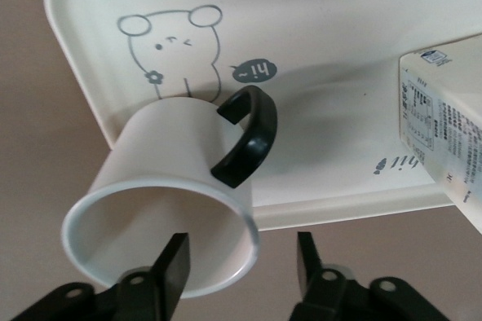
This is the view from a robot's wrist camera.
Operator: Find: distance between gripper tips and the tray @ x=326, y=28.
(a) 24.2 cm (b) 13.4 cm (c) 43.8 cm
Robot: (b)
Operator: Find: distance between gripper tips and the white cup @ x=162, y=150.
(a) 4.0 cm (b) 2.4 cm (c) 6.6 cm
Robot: (c)
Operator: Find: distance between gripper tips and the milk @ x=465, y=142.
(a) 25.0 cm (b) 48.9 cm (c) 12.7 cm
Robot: (c)
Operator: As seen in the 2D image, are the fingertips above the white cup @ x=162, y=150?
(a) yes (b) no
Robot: (b)
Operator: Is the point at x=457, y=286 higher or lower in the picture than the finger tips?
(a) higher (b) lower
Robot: (b)
